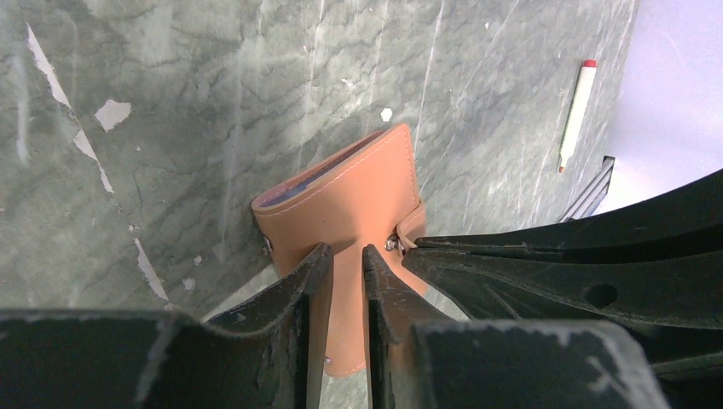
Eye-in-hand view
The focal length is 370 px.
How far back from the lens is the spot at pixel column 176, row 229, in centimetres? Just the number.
11.9
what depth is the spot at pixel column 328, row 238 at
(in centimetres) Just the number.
14.6
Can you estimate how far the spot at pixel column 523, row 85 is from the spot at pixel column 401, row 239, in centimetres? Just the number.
18.2
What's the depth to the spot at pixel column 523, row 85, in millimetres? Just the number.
276
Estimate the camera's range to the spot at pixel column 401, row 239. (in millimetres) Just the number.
172
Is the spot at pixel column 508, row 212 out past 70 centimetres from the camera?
no
